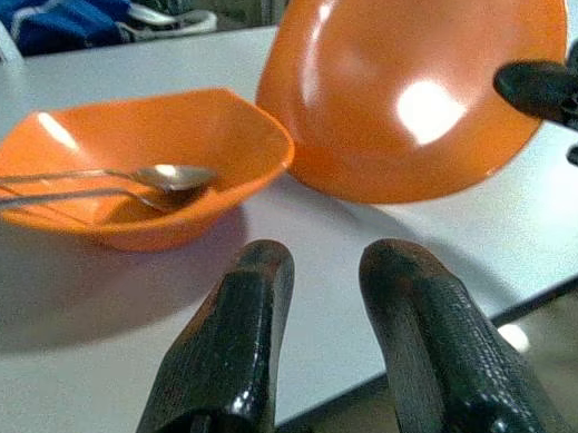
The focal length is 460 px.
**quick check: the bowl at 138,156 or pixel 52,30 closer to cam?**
bowl at 138,156

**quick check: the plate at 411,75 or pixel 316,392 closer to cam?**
pixel 316,392

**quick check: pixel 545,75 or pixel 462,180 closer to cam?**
pixel 545,75

